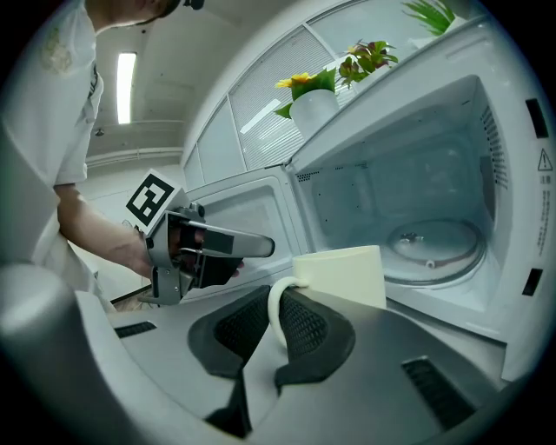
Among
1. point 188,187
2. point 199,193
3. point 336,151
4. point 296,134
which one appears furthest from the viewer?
point 188,187

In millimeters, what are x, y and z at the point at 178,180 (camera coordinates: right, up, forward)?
(-2214, 898, 2473)

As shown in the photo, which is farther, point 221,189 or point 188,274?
point 221,189

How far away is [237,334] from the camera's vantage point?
64mm

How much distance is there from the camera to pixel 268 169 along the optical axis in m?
0.252

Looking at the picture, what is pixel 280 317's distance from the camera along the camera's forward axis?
0.316 feet

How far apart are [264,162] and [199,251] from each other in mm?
1098

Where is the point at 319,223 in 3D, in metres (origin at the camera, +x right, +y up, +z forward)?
(0.094, -0.008, 0.286)

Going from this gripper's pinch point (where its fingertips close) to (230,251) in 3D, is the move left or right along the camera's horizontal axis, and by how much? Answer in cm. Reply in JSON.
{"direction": "left", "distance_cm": 4.1}

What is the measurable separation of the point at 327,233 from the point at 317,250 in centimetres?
5.2

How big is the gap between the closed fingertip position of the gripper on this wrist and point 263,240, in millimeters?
50

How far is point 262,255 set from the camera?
14.6 centimetres

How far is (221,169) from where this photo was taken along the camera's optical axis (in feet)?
5.002

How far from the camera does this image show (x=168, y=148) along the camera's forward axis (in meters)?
1.946

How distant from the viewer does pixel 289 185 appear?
261 mm

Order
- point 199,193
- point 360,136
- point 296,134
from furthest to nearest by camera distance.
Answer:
1. point 296,134
2. point 199,193
3. point 360,136

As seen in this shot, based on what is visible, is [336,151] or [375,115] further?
[336,151]

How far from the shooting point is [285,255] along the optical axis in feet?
0.909

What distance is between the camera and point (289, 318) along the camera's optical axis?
0.277 ft

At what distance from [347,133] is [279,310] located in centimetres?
19.1

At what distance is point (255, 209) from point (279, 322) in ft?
0.673

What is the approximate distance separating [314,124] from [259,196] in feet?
0.570

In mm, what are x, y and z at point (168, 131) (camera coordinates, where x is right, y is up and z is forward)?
(-2207, 1810, 1909)

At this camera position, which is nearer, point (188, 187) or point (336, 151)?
point (336, 151)

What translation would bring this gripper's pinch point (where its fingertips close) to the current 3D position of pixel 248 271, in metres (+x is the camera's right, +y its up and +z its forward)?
(-0.053, -0.055, 0.157)

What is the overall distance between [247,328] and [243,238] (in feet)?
0.274

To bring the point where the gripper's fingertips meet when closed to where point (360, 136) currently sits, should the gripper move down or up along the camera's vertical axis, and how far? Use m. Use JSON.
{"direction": "up", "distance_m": 0.147}
